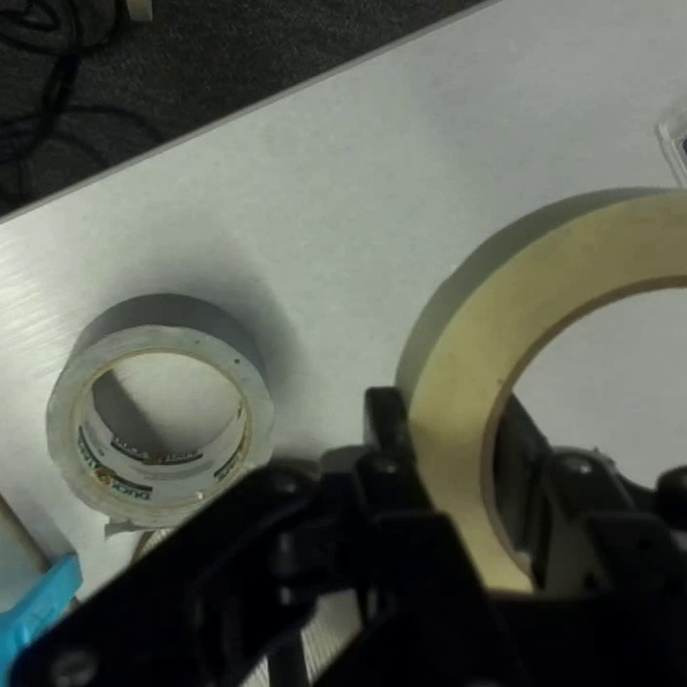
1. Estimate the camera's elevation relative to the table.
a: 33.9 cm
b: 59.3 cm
a
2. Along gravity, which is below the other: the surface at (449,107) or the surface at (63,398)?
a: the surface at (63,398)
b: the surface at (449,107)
b
